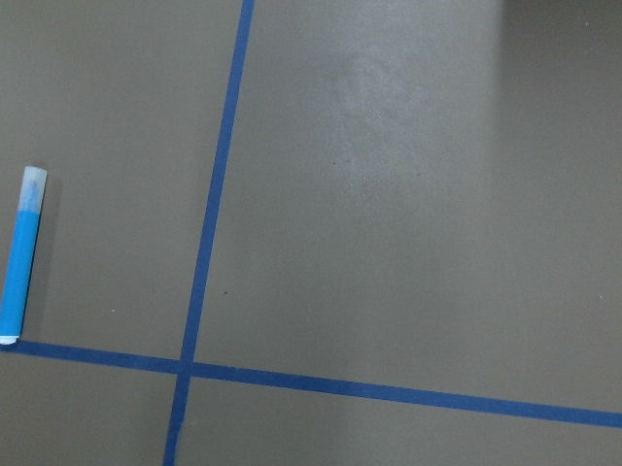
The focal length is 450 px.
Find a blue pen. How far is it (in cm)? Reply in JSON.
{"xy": [33, 183], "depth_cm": 34.4}
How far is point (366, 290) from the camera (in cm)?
33.6
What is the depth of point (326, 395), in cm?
32.4
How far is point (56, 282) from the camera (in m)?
0.34
